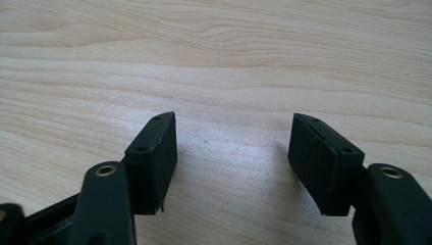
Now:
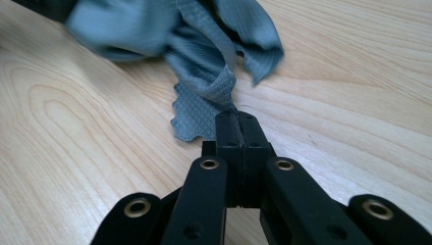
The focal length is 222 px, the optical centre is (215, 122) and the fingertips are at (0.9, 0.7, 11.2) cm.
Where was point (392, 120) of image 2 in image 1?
[152, 61]
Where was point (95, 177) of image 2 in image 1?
out of view
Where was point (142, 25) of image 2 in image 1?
out of view
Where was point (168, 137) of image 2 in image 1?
out of view
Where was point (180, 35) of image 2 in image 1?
out of view
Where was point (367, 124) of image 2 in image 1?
[131, 69]
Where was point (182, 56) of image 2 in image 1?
out of view
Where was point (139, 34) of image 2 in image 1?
out of view
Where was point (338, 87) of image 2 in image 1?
[112, 45]
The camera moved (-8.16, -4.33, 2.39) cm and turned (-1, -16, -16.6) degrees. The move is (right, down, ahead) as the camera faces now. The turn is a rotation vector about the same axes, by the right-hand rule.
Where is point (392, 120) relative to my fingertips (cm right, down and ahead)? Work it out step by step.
Same point in image 1: (152, 61)
Lens distortion: small
With the camera's turn undone = (152, 61) rotated by (1, 16, 16.6) degrees = (235, 52)
Parallax in x = 235 - 392 = -157 px
Pixels from centre = 235 - 215 = 20 px
Depth = (focal length * move right - pixels from centre * move ahead) / parallax = (222 * (-8.16) - 20 * 2.39) / (-157) = (-1811.52 - 47.8) / (-157) = -1859.32 / (-157) = 11.8 cm
Right of the camera = (x - centre x) * depth / focal length = (392 - 215) * 11.8 / 222 = 9.4 cm
Down from the camera = (y - centre y) * depth / focal length = (120 - 122) * 11.8 / 222 = -0.1 cm
Offset = (right, down, depth) - fingertips = (9.4, -0.1, 11.8) - (0.9, 0.7, 11.2) = (8.5, -0.8, 0.6) cm
If I closed now, would that point be between the fingertips? no
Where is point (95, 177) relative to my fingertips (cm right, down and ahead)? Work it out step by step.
Same point in image 1: out of view, so can't triangulate
Depth by eye ~ 11.8 cm
Right of the camera = (x - centre x) * depth / focal length = (95 - 215) * 11.8 / 222 = -6.4 cm
Down from the camera = (y - centre y) * depth / focal length = (177 - 122) * 11.8 / 222 = 2.9 cm
Offset = (right, down, depth) - fingertips = (-6.4, 2.9, 11.8) - (0.9, 0.7, 11.2) = (-7.3, 2.2, 0.6) cm
If I closed now, would that point be between the fingertips? no
